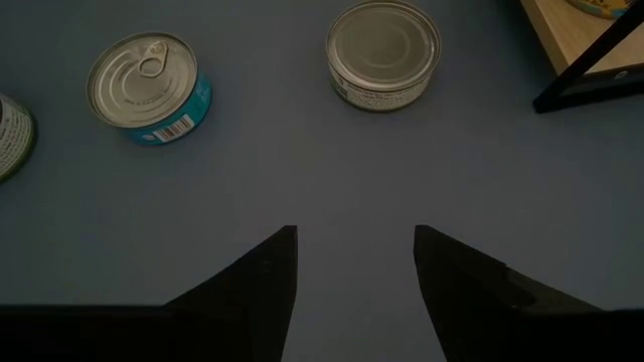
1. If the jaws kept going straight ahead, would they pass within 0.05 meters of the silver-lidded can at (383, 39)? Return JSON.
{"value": false}
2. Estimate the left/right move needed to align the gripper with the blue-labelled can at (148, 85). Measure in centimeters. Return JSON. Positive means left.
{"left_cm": 14.5}
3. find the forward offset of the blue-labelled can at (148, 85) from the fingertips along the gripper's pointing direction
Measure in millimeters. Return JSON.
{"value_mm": 162}
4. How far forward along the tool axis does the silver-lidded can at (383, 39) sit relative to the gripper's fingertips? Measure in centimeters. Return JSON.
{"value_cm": 17.4}
